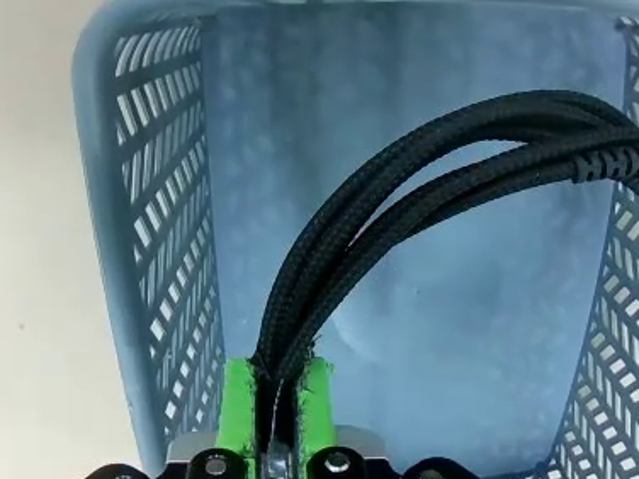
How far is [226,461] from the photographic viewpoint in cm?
10.3

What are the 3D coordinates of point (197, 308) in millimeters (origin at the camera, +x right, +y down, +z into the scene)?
(-52, 30, 258)

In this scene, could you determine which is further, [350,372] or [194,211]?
[350,372]

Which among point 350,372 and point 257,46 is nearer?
point 257,46

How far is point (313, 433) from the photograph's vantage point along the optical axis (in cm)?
11.7

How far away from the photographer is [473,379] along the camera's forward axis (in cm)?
33.4

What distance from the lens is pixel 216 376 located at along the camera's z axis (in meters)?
0.302

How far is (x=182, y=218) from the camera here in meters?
0.230

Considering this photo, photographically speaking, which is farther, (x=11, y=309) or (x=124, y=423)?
(x=124, y=423)

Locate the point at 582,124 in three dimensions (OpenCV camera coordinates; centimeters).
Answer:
(5.7, -2.5, 12.4)

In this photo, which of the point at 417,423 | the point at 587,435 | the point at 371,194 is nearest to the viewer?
the point at 371,194

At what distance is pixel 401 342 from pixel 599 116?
0.212 m

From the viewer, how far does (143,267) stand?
7.12 inches

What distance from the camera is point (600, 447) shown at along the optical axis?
29.7cm

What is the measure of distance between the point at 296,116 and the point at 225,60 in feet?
0.132

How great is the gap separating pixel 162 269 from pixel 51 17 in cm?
14.1

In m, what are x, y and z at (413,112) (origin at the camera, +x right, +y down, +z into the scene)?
(0.043, -0.057, 0.270)

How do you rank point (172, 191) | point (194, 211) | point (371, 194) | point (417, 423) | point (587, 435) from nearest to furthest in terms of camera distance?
point (371, 194)
point (172, 191)
point (194, 211)
point (587, 435)
point (417, 423)

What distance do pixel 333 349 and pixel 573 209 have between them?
5.64 inches

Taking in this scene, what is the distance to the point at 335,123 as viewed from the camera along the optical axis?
0.271 meters

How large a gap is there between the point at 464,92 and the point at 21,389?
30.4 centimetres

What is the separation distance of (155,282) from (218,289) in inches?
4.45

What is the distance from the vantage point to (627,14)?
143 millimetres
